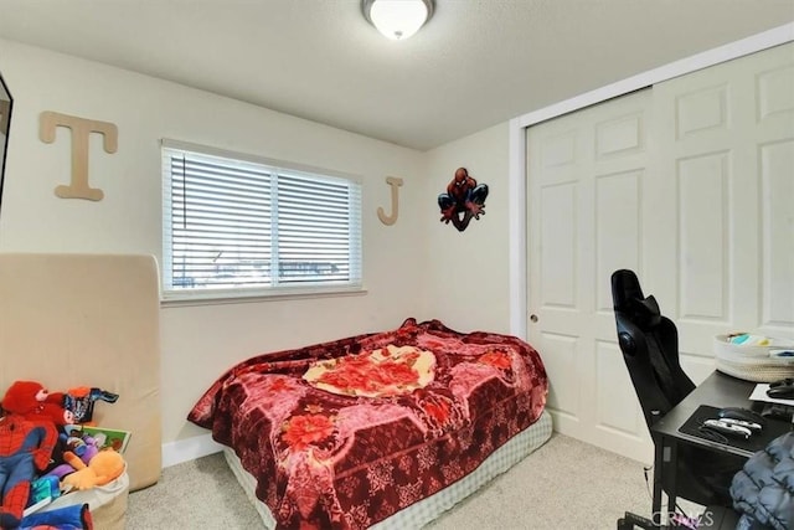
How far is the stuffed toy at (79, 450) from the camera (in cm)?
164.1
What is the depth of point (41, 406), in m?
1.73
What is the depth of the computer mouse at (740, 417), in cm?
108.9
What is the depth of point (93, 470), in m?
1.56
